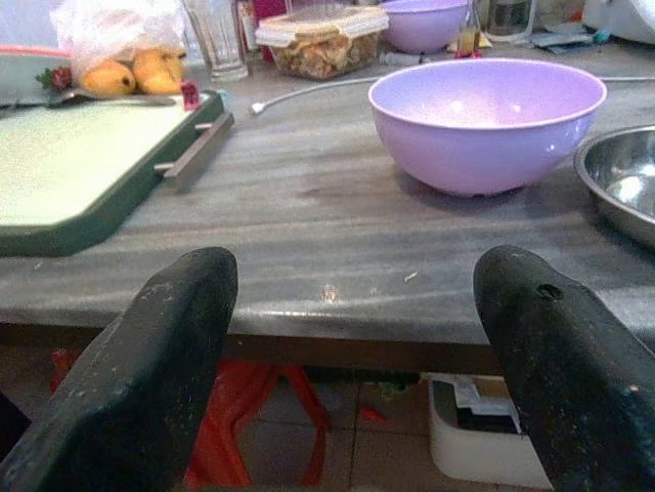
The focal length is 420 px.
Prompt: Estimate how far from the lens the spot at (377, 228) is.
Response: 26.2 centimeters

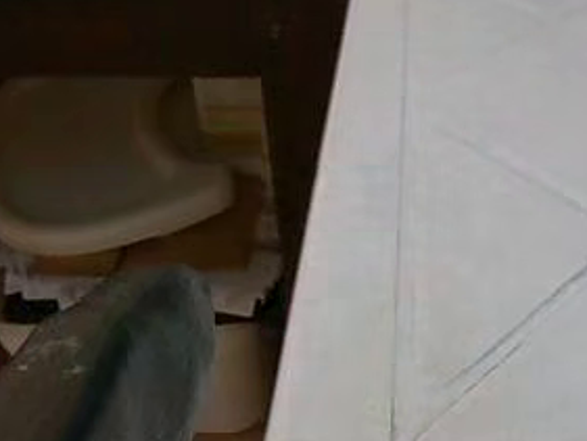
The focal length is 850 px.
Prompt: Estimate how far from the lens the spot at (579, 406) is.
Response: 18.8 centimeters

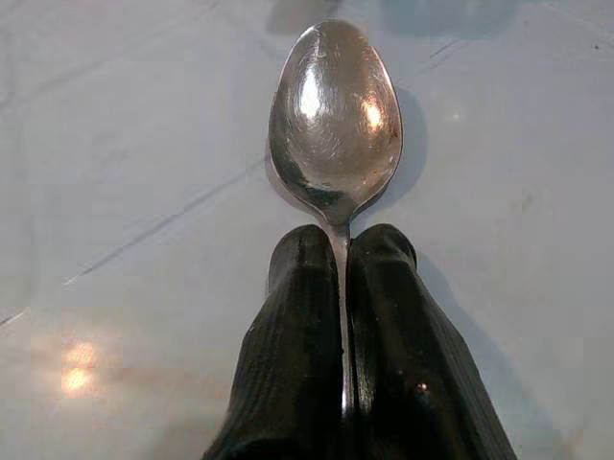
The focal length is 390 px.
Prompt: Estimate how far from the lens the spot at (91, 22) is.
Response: 19.2 centimeters

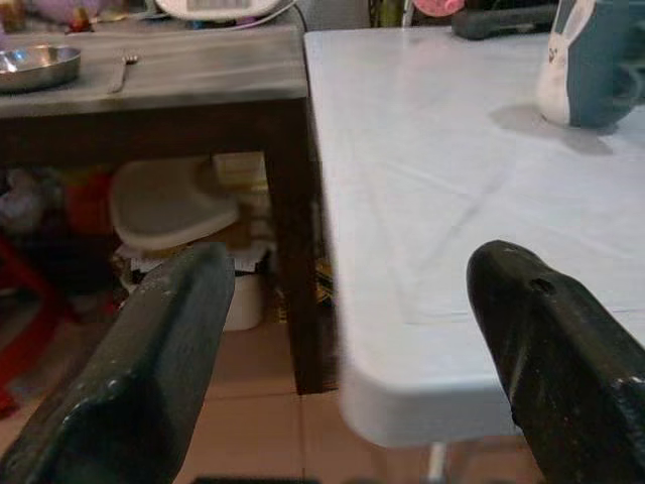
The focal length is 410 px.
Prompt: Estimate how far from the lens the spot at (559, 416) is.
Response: 6.7 centimeters

